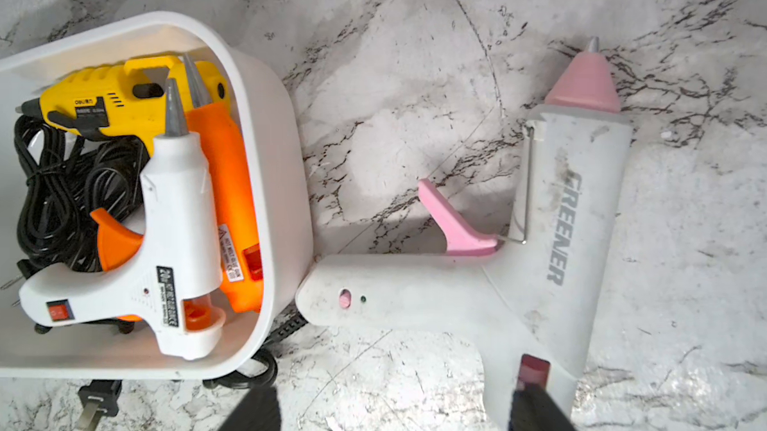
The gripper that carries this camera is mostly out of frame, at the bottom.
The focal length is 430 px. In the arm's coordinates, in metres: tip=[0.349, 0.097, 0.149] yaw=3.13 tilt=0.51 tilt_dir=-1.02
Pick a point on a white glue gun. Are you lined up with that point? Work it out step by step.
White glue gun: at (506, 291)
Where the gripper would land: (465, 280)
Gap right in the picture ≈ 0.018 m
Gap up in the picture ≈ -0.002 m
Picture right, in the arm's axes = (cos(yaw), sin(yaw)) = (cos(3.13), sin(3.13)) = (-1.000, 0.012)
Picture up, in the arm's axes = (-sin(yaw), cos(yaw)) = (-0.012, -1.000)
Move = gap right × picture right + gap up × picture up = 0.018 × (-1.000, 0.012) + (-0.002) × (-0.012, -1.000) = (-0.018, 0.002) m
Goal = tip + move = (0.349, 0.097) + (-0.018, 0.002) = (0.331, 0.099) m
Length of the move = √((-0.018)² + 0.002²) = 0.018 m
Lined up (within 0.02 m)? 0.018 < 0.02, so yes
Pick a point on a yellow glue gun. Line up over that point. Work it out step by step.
Yellow glue gun: at (104, 102)
Where the gripper would land: (465, 280)
Gap right in the picture ≈ -0.194 m
Gap up in the picture ≈ 0.079 m
Picture right, in the arm's axes = (cos(yaw), sin(yaw)) = (cos(3.13), sin(3.13)) = (-1.000, 0.012)
Picture up, in the arm's axes = (-sin(yaw), cos(yaw)) = (-0.012, -1.000)
Move = gap right × picture right + gap up × picture up = -0.194 × (-1.000, 0.012) + 0.079 × (-0.012, -1.000) = (0.193, -0.081) m
Goal = tip + move = (0.349, 0.097) + (0.193, -0.081) = (0.542, 0.016) m
Length of the move = √(0.193² + (-0.081)²) = 0.209 m
Lined up to begin with (within 0.02 m)? 0.209 ≥ 0.02, so no
